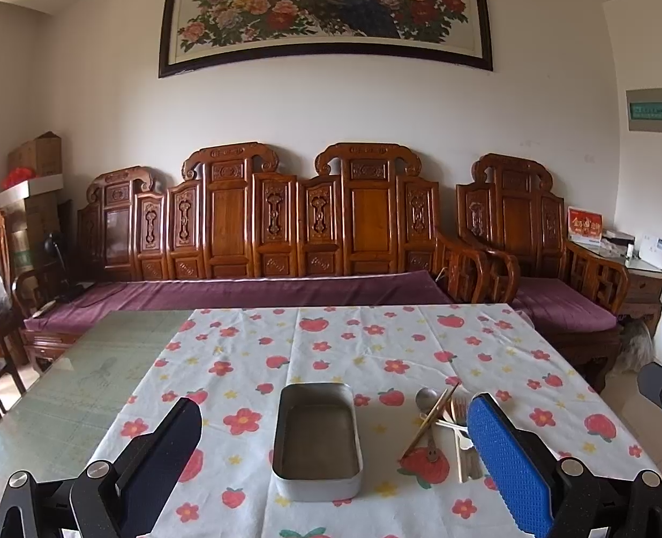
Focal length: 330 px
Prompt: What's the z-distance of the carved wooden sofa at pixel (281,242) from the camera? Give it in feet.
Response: approximately 5.2 feet

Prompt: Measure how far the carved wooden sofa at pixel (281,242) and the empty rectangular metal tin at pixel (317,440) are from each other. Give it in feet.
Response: approximately 4.0 feet

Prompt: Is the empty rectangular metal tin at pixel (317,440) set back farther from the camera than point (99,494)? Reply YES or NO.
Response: YES

